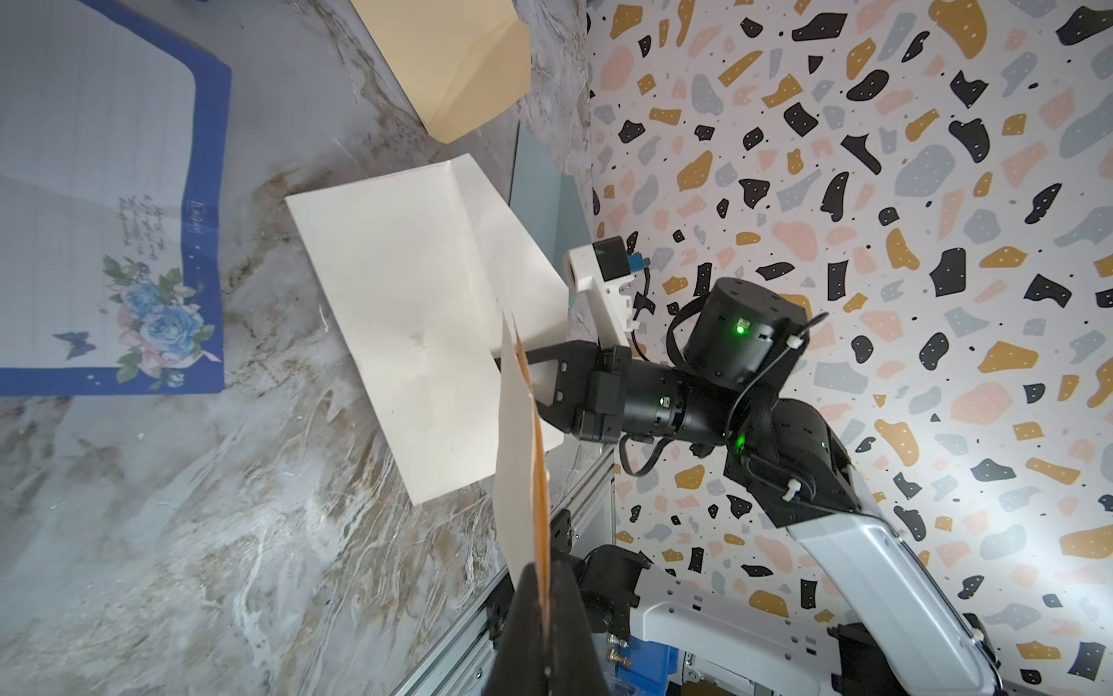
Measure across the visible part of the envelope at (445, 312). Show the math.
True size ≈ 15.5 cm
Edge pixels: (351, 352), (552, 267)
Size in the image = √((552 - 351)² + (352 - 267)²) = 218 px
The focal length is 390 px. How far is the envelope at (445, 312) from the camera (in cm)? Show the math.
Distance from the camera = focal length · true size / size in the image = 390 · 15.5 / 218 = 27.7 cm
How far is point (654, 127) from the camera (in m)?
0.625
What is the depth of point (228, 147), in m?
0.219
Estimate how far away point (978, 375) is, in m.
0.526
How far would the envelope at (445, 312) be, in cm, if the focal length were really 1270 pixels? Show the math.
Distance from the camera = focal length · true size / size in the image = 1270 · 15.5 / 218 = 90.3 cm
